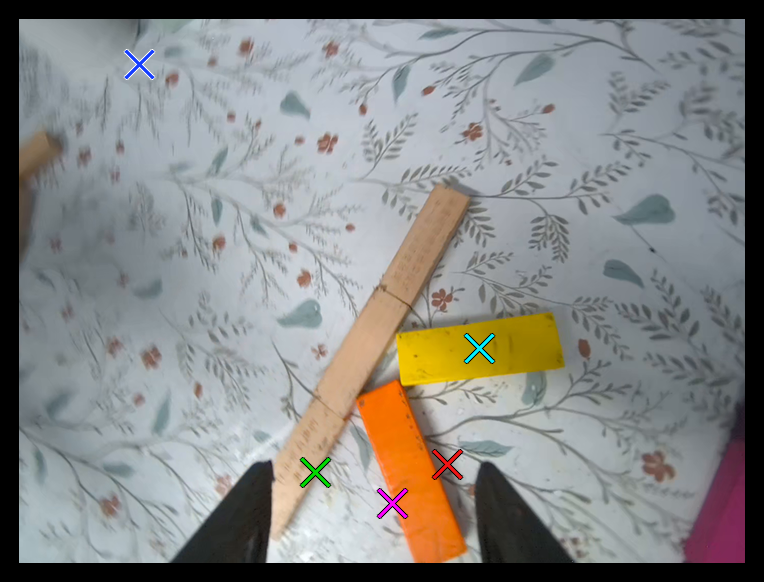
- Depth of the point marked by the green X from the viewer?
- about 20.7cm
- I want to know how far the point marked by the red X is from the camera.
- about 20.7cm
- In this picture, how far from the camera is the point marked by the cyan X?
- about 20.1cm
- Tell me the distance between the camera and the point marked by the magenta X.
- about 20.8cm
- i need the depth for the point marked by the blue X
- about 32.2cm
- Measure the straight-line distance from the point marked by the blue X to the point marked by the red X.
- about 41.8cm
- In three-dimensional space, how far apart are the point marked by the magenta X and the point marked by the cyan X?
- about 10.1cm
